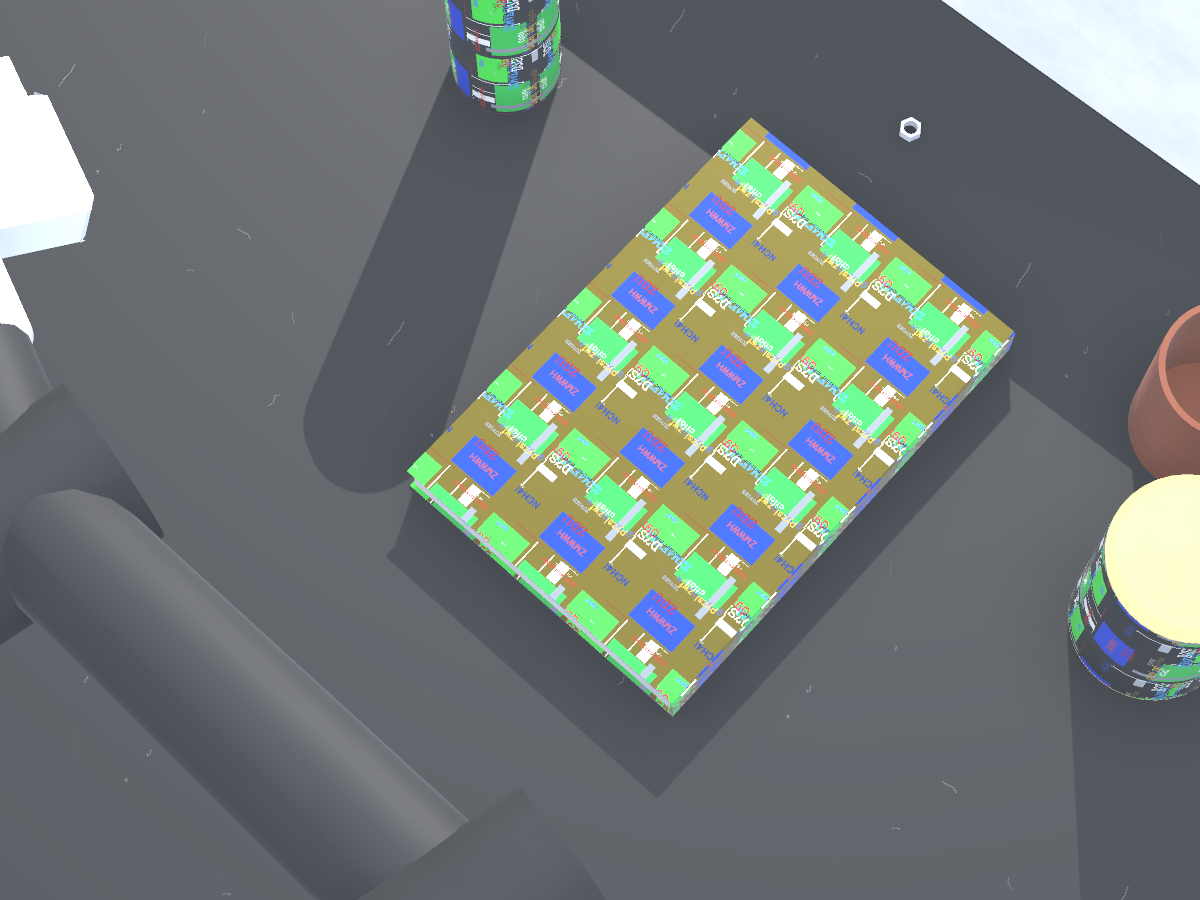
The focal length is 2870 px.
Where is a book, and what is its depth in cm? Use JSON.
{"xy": [710, 413], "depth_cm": 131.7}
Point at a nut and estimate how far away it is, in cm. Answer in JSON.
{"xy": [912, 123], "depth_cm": 138.5}
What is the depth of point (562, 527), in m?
1.30
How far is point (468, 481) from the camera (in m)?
1.31
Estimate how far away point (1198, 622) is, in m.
1.20
